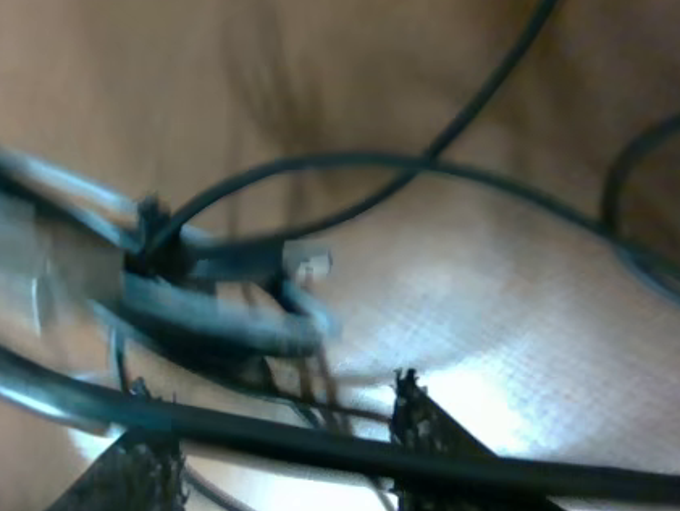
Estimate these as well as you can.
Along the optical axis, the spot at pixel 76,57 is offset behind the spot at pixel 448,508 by 19 centimetres.
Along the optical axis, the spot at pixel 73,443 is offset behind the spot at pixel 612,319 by 10 centimetres.
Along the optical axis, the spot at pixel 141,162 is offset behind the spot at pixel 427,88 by 5 centimetres.
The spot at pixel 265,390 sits 22 centimetres from the camera.
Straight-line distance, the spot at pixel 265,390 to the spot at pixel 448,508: 15 centimetres.
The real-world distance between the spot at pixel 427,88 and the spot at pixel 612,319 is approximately 10 centimetres.
